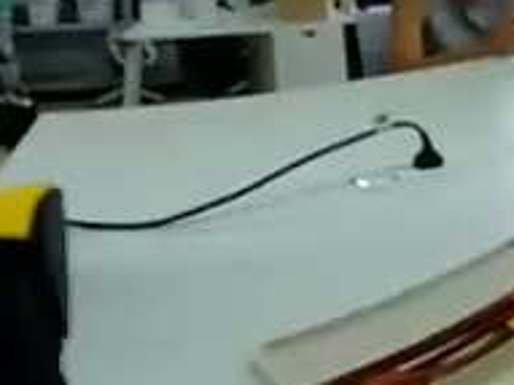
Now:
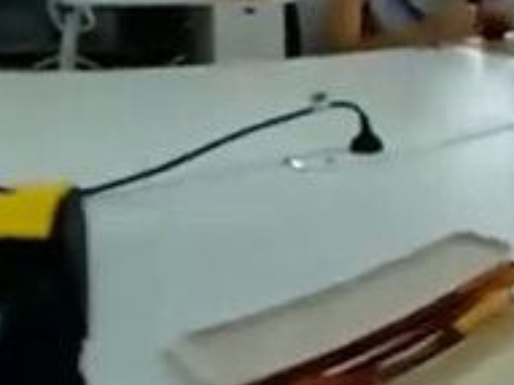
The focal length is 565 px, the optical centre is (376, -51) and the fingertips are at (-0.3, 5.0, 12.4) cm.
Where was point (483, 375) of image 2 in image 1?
out of view
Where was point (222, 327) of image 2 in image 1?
[295, 336]
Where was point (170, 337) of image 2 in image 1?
[254, 348]
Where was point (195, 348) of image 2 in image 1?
[272, 356]
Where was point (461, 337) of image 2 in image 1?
out of view
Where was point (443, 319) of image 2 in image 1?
[499, 318]
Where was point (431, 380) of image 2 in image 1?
[481, 375]
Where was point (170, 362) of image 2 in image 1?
[254, 369]
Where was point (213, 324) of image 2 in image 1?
[289, 334]
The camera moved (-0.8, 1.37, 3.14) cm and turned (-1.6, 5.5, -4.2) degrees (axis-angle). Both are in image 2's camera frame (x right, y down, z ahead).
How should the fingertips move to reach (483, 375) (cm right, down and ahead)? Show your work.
Same point in image 1: out of view, so can't triangulate
Depth by eye ≈ 22.6 cm
Right of the camera ≈ 5.5 cm
Down from the camera ≈ 22.0 cm
From the fingertips = (right, down, depth) − fingertips = (5.5, 22.0, 22.6) − (-0.3, 5.0, 12.4) = (5.8, 17.0, 10.2) cm
Would the fingertips close on that exact spot? no
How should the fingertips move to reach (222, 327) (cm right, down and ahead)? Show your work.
Same point in image 1: (295, 336)
Lens distortion: too large to triangulate
Depth by eye ≈ 26.8 cm
Right of the camera ≈ -9.1 cm
Down from the camera ≈ 22.2 cm
From the fingertips = (right, down, depth) − fingertips = (-9.1, 22.2, 26.8) − (-0.3, 5.0, 12.4) = (-8.8, 17.2, 14.4) cm
Would the fingertips close on that exact spot? no
